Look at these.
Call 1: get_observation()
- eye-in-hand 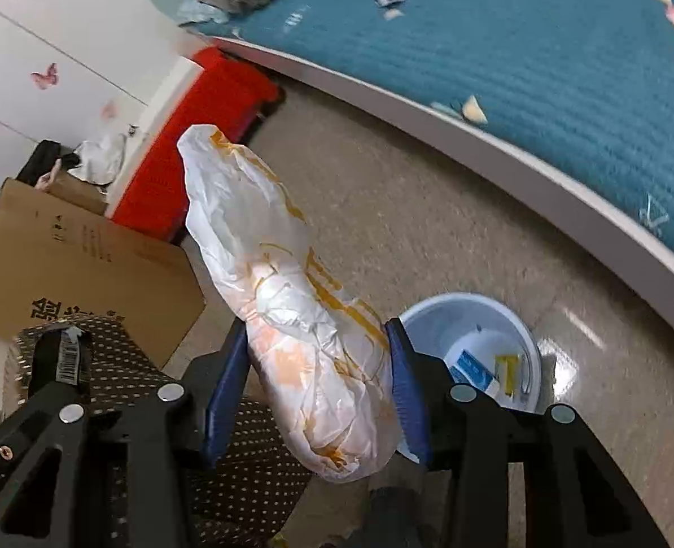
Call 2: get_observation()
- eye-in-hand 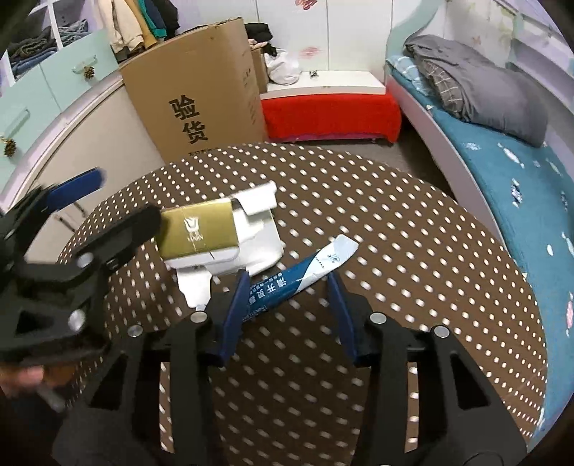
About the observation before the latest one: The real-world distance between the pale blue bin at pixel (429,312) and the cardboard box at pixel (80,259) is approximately 96.8 cm.
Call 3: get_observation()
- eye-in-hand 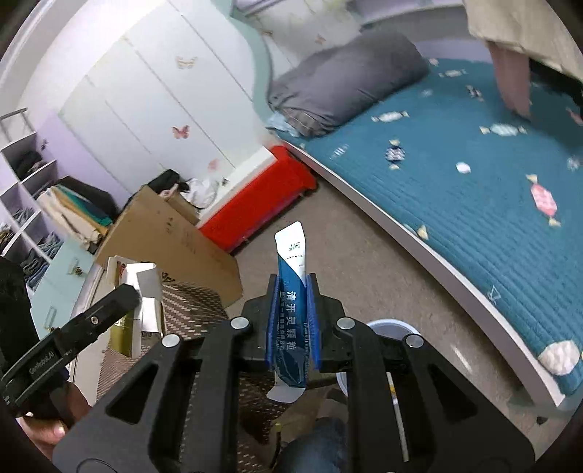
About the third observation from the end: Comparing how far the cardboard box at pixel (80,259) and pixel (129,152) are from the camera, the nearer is the cardboard box at pixel (80,259).
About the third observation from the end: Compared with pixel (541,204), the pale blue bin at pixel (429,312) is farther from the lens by 13.9 cm.
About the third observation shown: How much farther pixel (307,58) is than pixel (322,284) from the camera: 24.9 cm.
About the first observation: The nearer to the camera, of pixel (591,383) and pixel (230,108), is pixel (591,383).
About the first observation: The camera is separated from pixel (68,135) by 108.5 cm.
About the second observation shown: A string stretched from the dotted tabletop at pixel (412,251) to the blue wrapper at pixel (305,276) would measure 7.4 cm.
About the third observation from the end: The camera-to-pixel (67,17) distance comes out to 75.6 cm.
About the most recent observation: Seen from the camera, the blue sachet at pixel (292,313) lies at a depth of 10.4 cm.
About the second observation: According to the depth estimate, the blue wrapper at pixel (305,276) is 12.0 cm from the camera.
